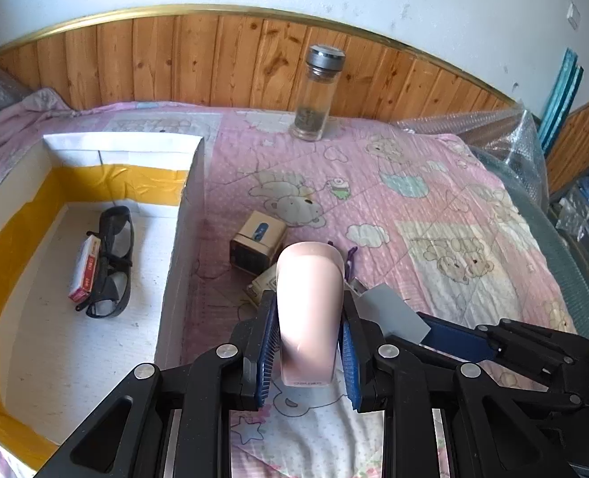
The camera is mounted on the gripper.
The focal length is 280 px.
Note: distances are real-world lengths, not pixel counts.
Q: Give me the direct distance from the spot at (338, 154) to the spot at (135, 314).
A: That's roughly 43.4 cm.
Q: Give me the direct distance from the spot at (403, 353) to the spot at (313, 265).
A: That's roughly 4.2 cm.
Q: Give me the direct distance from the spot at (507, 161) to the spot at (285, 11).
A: That's roughly 86.1 cm.
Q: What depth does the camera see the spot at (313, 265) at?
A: Depth: 9.2 cm.
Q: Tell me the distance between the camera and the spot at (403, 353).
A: The depth is 7.7 cm.
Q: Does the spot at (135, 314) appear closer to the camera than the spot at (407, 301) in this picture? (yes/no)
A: Yes.
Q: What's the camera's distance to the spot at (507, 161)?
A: The camera is 73.1 cm from the spot at (507, 161).
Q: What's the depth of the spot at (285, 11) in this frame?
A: I'd say 41.2 cm.
